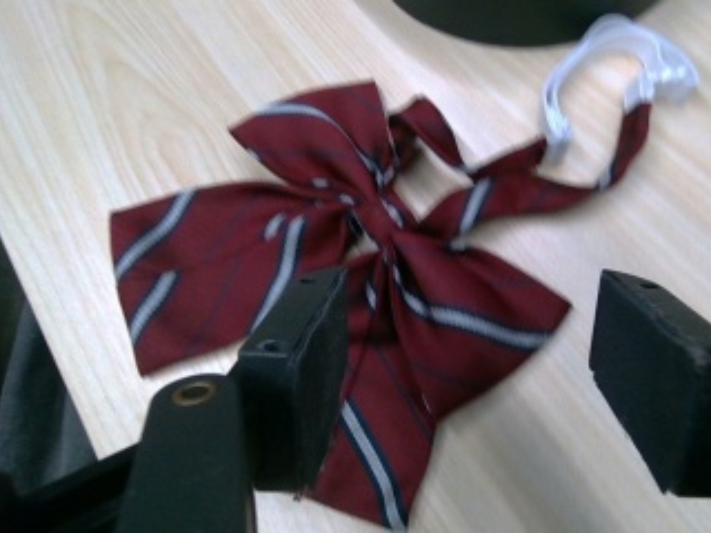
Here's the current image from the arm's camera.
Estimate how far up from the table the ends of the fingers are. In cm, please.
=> 5
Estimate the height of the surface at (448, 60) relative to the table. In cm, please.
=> 0
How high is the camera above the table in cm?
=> 16
